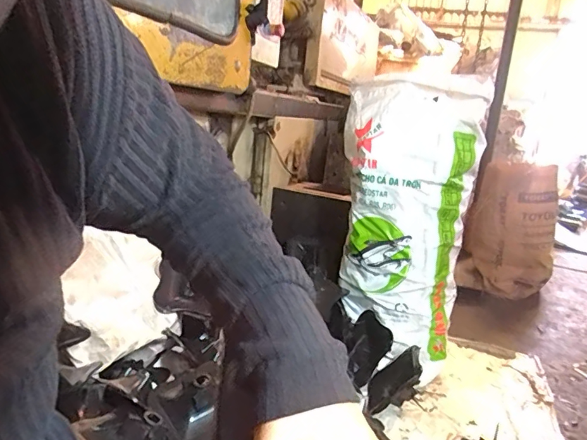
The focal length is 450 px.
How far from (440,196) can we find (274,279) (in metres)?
1.016

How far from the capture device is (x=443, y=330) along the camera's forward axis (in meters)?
1.326

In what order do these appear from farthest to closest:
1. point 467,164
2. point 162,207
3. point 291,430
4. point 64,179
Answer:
point 467,164 > point 162,207 > point 291,430 > point 64,179

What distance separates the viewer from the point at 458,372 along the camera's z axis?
53.41 inches

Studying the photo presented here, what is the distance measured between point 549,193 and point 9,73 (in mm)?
2078

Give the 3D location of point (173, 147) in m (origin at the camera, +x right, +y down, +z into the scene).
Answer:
(-0.078, -0.048, 0.304)

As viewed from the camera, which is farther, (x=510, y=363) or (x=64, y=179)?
(x=510, y=363)

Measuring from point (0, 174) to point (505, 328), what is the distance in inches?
72.32

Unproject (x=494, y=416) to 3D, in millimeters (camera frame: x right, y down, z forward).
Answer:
(530, 518, 1140)

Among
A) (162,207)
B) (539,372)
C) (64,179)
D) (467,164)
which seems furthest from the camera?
(539,372)

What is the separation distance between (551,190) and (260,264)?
1943 mm

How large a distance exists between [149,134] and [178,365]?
1.132 meters

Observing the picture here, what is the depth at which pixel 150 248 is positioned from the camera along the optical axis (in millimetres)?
1312

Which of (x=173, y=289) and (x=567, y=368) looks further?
(x=567, y=368)

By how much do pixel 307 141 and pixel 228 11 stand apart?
735 mm

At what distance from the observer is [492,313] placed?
1.772m

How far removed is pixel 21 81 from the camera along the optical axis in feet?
0.633

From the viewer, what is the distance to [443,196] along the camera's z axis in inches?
48.22

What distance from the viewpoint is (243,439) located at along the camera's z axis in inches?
13.54

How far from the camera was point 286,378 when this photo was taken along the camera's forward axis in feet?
0.862

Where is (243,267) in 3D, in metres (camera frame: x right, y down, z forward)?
(-0.034, 0.033, 0.314)

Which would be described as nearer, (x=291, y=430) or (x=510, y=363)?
(x=291, y=430)

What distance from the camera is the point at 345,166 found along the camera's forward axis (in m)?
2.106
